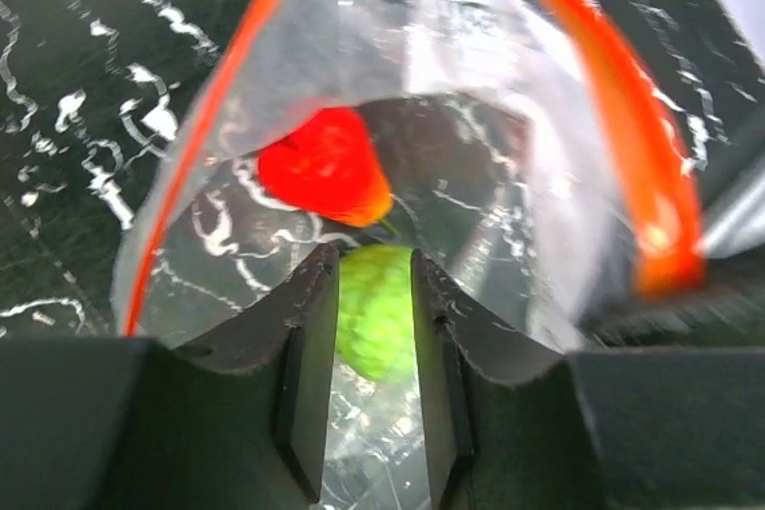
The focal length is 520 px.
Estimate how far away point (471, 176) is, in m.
0.356
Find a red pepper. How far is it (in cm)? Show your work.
Location: (323, 170)
Opposite edges: (299, 127), (348, 225)
Size in the image = √((348 − 299)² + (225 − 127)²) = 110 px
Actual size ≈ 6.2 cm
Depth = focal length × actual size / size in the image = 520 × 6.2 / 110 = 29.3 cm
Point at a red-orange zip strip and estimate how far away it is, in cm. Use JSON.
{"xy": [662, 202], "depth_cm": 9.2}
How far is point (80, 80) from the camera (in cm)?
29.2
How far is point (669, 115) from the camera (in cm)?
41.0
